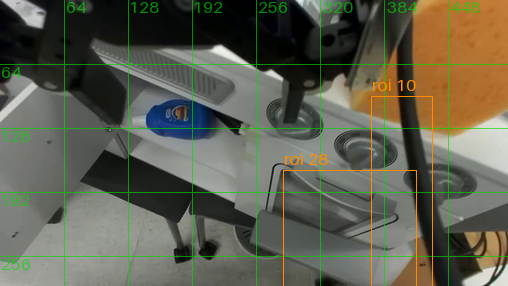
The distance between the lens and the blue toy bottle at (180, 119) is 481 mm.
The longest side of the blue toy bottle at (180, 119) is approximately 116 mm.
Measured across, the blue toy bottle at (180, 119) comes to 66 mm.
